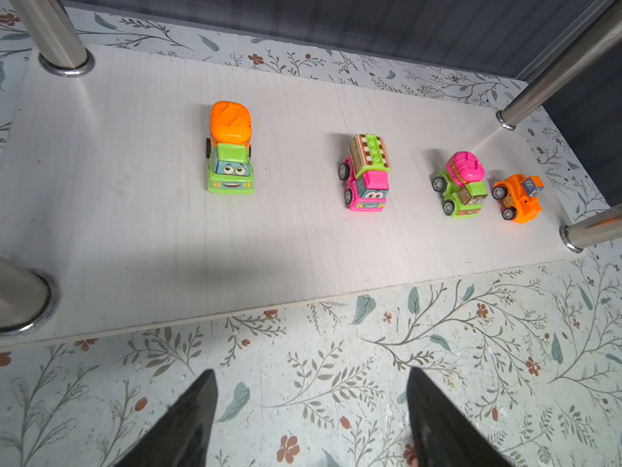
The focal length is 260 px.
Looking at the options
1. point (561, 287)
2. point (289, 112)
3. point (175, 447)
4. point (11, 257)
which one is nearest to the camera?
point (175, 447)

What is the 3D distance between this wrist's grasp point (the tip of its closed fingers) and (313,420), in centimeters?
13.9

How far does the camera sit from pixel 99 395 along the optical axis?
6.79 inches

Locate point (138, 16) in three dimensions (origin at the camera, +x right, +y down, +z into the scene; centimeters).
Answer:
(-21.3, -25.1, 32.5)

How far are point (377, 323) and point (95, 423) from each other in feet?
0.723

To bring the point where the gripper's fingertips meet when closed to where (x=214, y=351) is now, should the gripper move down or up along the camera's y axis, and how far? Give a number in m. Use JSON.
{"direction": "down", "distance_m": 0.034}

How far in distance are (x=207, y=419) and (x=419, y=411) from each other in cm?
6.9

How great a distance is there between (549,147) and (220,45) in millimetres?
591

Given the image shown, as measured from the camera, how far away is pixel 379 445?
0.693 ft

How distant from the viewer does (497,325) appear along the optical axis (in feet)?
0.967

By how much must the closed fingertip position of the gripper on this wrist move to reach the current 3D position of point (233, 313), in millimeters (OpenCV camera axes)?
(-47, -5, 68)

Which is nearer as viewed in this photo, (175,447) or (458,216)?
(175,447)

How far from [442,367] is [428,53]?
51.0 centimetres

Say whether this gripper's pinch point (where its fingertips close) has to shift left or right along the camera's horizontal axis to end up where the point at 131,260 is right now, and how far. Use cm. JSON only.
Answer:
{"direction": "left", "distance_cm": 10.2}

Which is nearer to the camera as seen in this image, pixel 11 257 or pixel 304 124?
pixel 11 257

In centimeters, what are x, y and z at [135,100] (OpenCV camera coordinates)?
(-12.7, -9.0, 18.9)

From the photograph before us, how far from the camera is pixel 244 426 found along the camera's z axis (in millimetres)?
189

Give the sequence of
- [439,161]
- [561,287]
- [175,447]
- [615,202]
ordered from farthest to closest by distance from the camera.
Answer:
1. [615,202]
2. [561,287]
3. [439,161]
4. [175,447]

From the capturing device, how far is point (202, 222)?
0.170 metres

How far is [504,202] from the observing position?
0.875ft

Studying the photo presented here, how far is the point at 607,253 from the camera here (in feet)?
1.363

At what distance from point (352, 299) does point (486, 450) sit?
193 mm

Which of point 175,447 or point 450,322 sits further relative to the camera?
point 450,322

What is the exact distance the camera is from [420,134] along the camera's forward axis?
277 mm

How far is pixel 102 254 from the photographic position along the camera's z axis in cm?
14.6

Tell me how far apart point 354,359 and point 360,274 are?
0.283 feet

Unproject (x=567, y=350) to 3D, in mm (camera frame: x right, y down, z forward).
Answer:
(307, 130, 312)
